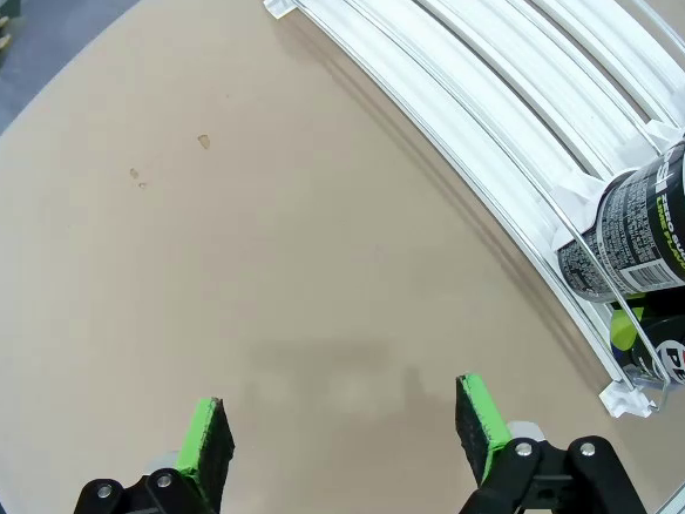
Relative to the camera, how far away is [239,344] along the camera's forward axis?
25.0 cm

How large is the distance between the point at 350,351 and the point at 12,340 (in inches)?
11.03

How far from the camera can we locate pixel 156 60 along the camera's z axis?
0.293 meters

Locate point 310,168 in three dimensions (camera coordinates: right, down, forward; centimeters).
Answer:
(-2.0, -5.5, 26.2)

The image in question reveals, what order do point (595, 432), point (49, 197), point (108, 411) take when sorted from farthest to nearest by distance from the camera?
1. point (49, 197)
2. point (108, 411)
3. point (595, 432)

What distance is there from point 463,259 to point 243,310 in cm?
13.6

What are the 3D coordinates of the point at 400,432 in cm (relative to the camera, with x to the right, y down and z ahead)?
(3.4, 10.2, 23.2)

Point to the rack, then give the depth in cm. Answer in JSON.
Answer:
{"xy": [469, 88], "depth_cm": 25.4}

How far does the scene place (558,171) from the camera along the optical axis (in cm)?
23.8

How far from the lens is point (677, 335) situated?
0.473 ft

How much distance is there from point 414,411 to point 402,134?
16.9 cm

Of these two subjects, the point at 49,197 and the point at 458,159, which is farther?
the point at 49,197

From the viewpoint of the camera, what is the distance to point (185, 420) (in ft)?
0.808

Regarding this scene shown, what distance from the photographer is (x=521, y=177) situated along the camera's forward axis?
24.1 cm

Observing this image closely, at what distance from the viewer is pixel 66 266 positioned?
27.4cm

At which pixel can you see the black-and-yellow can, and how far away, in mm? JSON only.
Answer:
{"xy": [656, 234], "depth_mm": 122}

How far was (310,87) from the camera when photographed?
10.70 inches

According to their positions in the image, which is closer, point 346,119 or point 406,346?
point 406,346

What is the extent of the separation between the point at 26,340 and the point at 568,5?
1.654ft
